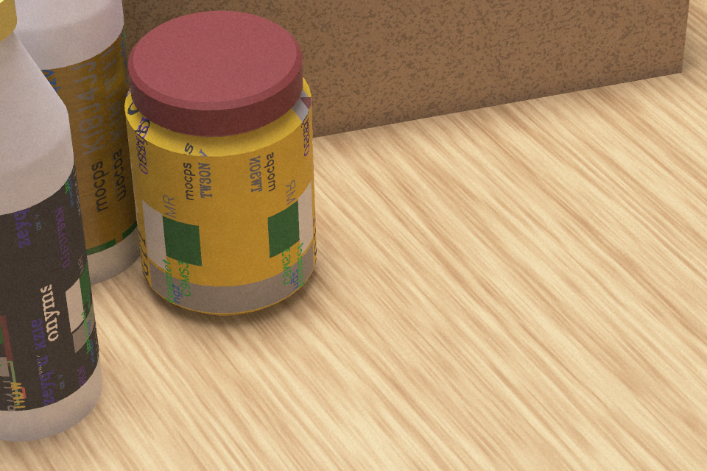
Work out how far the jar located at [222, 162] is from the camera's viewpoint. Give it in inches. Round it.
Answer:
27 in
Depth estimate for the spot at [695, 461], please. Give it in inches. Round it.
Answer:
27 in
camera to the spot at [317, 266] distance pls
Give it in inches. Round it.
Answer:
30 in
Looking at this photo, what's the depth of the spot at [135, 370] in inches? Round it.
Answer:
29 in
